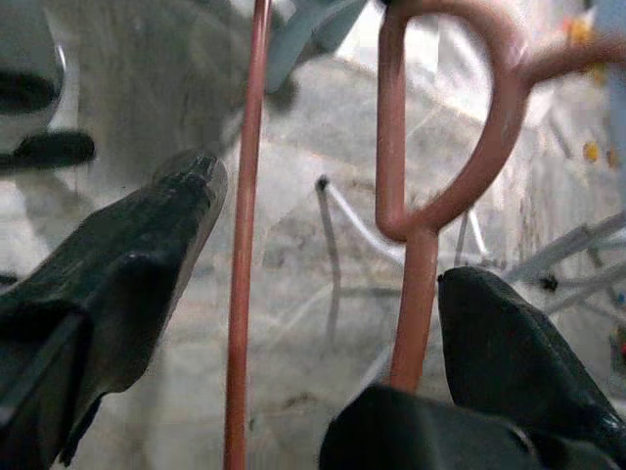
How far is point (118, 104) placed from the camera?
0.734 metres

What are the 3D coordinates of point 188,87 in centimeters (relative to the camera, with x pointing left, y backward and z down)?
(24.7, -80.5, -28.8)

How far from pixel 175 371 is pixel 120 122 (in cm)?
46.4

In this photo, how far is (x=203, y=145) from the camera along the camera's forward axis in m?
0.800

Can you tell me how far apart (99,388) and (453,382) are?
70 mm

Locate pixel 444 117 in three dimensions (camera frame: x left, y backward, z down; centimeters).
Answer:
(-35.6, -103.7, -29.2)

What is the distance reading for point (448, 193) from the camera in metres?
0.100

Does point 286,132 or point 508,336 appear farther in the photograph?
point 286,132

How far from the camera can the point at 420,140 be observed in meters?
1.003

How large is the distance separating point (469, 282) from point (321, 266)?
79.0cm

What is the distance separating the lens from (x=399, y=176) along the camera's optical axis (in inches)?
4.44

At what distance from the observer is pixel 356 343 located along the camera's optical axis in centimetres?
88.2

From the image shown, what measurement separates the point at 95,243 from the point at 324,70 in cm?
96.8

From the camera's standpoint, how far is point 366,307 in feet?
2.952

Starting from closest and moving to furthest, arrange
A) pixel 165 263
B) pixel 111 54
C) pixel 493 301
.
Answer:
pixel 165 263 < pixel 493 301 < pixel 111 54

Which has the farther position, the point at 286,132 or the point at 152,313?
the point at 286,132

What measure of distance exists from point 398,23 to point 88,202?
27.28 inches

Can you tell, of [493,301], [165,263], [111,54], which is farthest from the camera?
[111,54]

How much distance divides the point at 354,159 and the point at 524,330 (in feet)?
2.907

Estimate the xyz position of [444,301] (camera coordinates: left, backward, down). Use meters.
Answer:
(-0.033, -0.096, 0.017)

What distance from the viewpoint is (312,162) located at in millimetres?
898

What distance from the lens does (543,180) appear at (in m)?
1.096

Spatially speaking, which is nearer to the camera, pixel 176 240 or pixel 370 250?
pixel 176 240
